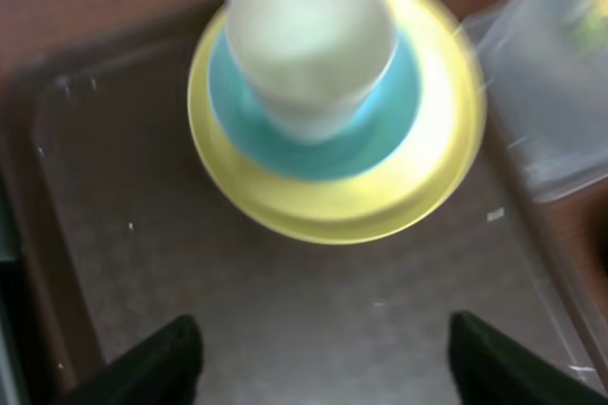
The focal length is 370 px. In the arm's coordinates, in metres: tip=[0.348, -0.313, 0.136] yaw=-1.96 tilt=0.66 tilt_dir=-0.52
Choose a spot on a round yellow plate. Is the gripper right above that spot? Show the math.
Round yellow plate: at (354, 209)
Going straight down, the gripper lands at: (296, 299)
Gap right in the picture ≈ 0.035 m
Gap up in the picture ≈ 0.055 m
Picture right, in the arm's axes = (cos(yaw), sin(yaw)) = (cos(-1.96), sin(-1.96)) = (-0.379, -0.925)
Picture up, in the arm's axes = (-sin(yaw), cos(yaw)) = (0.925, -0.379)
Move = gap right · picture right + gap up · picture up = 0.035 · (-0.379, -0.925) + 0.055 · (0.925, -0.379) = (0.038, -0.053) m
Goal = tip + move = (0.348, -0.313) + (0.038, -0.053) = (0.386, -0.366) m
Length of the move = √(0.038² + (-0.053)²) = 0.065 m
Lined up (within 0.02 m)? 0.065 ≥ 0.02, so no
